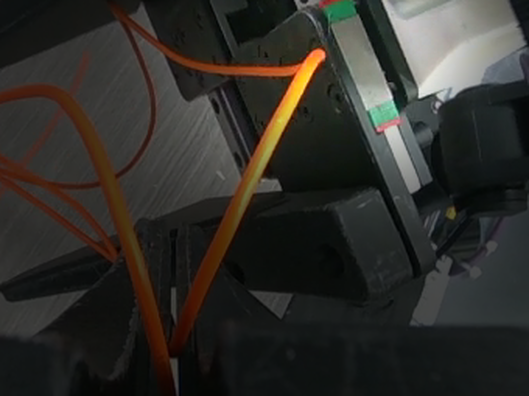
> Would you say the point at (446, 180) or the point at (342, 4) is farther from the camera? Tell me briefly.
Looks like the point at (446, 180).
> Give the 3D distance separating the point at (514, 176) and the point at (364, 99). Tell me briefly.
Close to 12.6 inches.
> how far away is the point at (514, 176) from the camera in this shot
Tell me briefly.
About 16.4 inches.
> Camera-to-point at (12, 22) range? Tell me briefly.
That's 6.1 inches.
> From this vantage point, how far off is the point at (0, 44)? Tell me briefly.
6.3 inches from the camera.
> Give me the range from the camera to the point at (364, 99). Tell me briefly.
It's 5.1 inches away.
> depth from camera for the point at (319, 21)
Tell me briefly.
It's roughly 4.9 inches from the lens.
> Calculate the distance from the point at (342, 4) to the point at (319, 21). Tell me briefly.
Roughly 0.3 inches.
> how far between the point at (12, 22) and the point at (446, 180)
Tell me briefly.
Around 14.3 inches, point to point.
